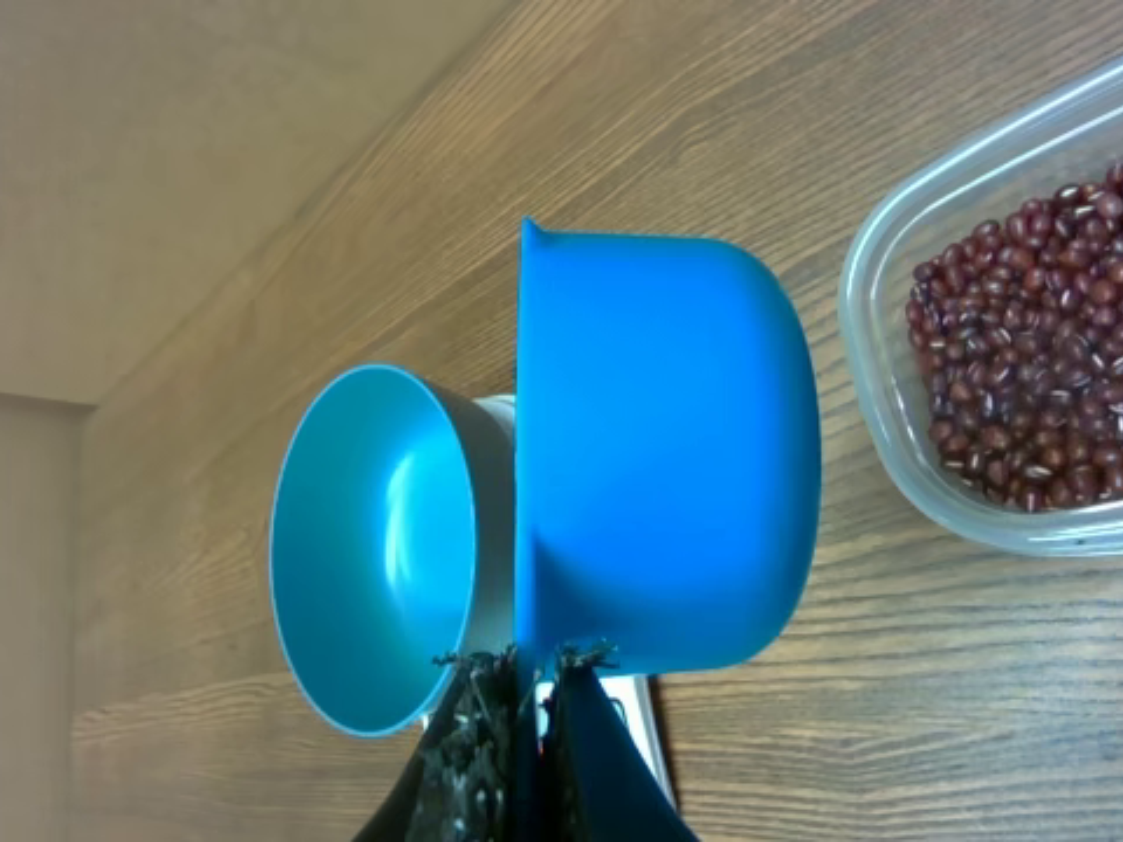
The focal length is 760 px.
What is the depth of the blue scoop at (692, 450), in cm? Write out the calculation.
Real size ≈ 4.1 cm
Edges: (517, 446), (819, 453)
Size in pixels = √((819 - 517)² + (453 - 446)²) = 302 px
Distance from the camera = focal length × real size / size in pixels = 760 × 4.1 / 302 = 10.3 cm
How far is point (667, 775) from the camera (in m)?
0.34
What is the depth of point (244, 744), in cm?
59.7
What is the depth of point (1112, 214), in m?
0.21
